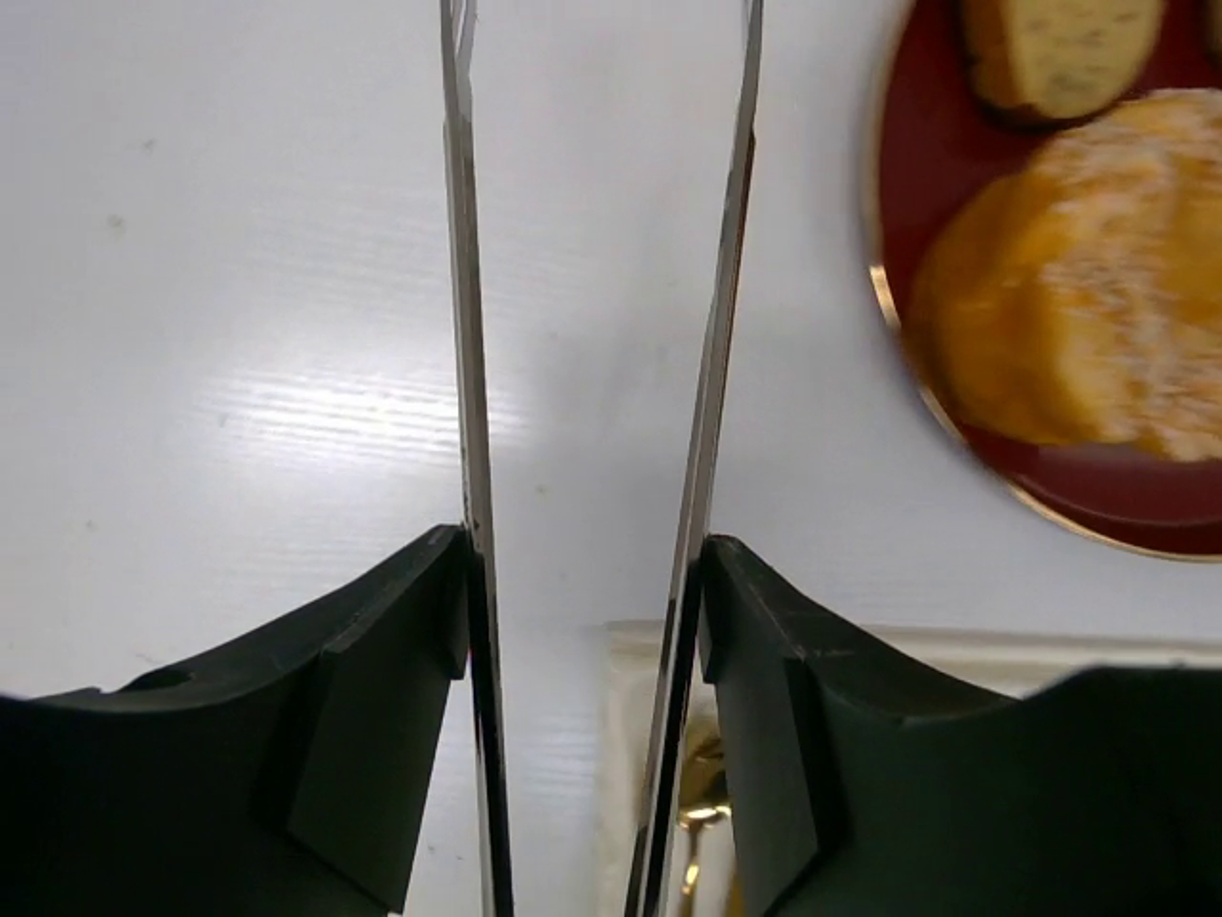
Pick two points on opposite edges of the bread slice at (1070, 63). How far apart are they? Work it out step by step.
True span ≈ 6.5 cm
Endpoints: (972, 63), (1146, 63)
Span in the image = 1146 - 972 = 174 px
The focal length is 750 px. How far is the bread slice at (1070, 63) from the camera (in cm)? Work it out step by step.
Depth = focal length × true span / span in the image = 750 × 6.5 / 174 = 28.0 cm
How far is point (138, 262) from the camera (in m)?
0.28
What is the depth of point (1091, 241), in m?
0.23
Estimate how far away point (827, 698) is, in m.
0.07
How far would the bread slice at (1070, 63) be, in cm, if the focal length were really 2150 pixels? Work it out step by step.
Depth = focal length × true span / span in the image = 2150 × 6.5 / 174 = 80.3 cm
